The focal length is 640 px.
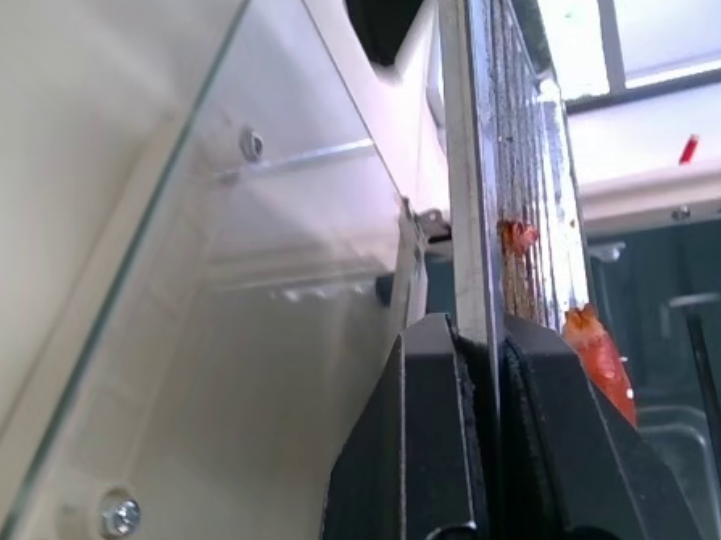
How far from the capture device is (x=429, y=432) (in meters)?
0.064

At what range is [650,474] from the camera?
0.061 meters

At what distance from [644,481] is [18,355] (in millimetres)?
138

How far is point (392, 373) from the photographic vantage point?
0.244ft

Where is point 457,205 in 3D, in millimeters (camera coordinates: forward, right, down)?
(87, 13, -9)

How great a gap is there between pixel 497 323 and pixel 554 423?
0.018m

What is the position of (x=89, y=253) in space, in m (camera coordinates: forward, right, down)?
(0.173, -0.073, -0.004)

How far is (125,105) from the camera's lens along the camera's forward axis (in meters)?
0.199

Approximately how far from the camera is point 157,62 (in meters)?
0.216

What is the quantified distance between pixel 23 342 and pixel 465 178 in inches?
4.58

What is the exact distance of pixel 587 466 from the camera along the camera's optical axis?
0.059 metres

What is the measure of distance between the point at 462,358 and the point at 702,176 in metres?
0.236

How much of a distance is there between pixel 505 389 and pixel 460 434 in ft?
0.042

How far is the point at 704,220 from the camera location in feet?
0.875

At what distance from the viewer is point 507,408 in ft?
0.235

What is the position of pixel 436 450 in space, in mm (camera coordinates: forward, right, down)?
(62, 7, 18)

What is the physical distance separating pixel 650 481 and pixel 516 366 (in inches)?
0.73

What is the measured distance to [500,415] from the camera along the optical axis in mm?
72
